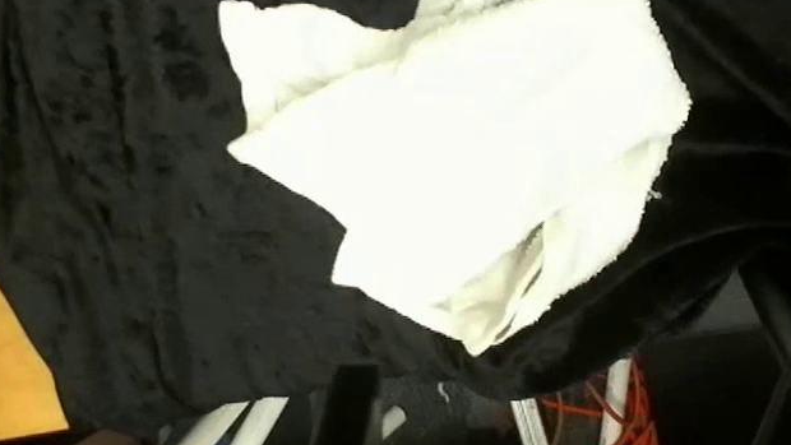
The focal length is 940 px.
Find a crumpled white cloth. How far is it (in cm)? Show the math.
Location: (481, 148)
Edges: (296, 193), (685, 87)
Size in pixels = √((685 - 296)² + (193 - 87)²) = 403 px
True size ≈ 17.1 cm
Depth = focal length × true size / size in pixels = 940 × 17.1 / 403 = 39.9 cm
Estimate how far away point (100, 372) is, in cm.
49.8
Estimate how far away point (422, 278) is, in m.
0.427
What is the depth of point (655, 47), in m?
0.379
